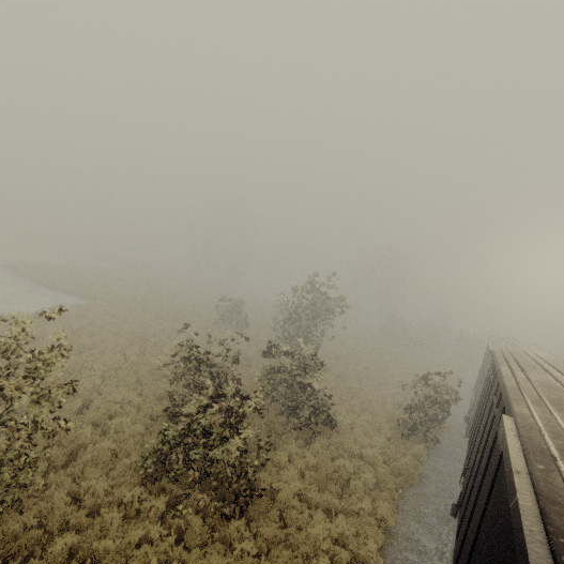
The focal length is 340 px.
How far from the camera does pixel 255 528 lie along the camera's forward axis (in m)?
8.13

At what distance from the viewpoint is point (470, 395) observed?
26331 millimetres

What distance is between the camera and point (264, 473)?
9935 millimetres

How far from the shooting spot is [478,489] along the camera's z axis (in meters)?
5.73

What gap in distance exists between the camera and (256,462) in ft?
29.2

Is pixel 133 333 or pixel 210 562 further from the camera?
pixel 133 333

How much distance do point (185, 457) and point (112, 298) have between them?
83.8 ft

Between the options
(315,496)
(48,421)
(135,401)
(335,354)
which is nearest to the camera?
(315,496)

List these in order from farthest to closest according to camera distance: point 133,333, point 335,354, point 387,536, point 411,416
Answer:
point 335,354 > point 133,333 > point 411,416 > point 387,536

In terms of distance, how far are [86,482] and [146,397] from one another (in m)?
5.82

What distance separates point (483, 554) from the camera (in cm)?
376

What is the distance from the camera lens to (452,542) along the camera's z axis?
29.3 feet

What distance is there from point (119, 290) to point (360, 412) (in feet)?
87.3

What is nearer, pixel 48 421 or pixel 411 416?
pixel 48 421

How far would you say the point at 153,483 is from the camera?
894cm

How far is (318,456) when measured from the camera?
1167 centimetres

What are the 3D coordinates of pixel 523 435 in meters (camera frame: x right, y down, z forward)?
(2.60, 1.66, 3.70)

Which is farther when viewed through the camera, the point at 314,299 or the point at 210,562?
the point at 314,299

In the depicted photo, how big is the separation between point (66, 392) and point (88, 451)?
4988 mm

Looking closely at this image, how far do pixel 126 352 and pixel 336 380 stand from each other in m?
13.1
